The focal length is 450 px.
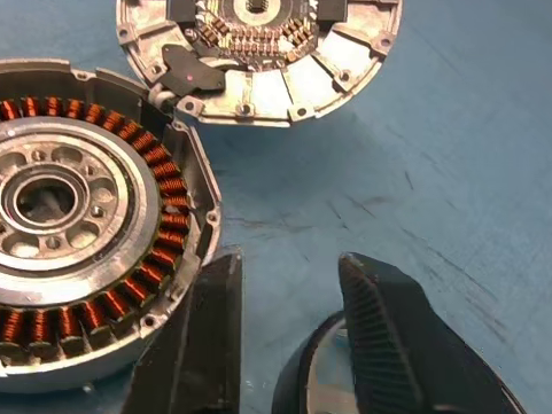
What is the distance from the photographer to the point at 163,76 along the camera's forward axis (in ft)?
0.47

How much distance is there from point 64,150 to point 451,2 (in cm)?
27.6

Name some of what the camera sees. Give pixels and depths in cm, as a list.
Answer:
- silver hub (51,202): 12.6 cm

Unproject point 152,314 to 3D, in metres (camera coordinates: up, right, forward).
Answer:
(-0.027, -0.031, 0.111)

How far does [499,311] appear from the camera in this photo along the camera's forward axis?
0.19m

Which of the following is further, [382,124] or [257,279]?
[382,124]

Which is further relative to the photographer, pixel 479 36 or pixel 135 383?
pixel 479 36

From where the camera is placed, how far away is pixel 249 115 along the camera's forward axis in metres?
0.14

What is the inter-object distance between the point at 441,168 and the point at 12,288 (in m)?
0.19

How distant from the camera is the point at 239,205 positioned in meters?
0.17

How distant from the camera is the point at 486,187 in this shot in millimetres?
224

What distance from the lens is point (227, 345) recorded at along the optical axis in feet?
0.22

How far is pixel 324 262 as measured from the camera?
0.563 feet

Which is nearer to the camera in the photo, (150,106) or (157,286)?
(157,286)

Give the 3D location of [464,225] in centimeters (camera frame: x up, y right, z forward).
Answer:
(-0.8, 8.3, 20.6)

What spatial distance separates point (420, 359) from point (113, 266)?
8.1cm

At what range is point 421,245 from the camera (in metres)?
0.19

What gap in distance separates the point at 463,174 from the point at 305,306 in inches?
4.46
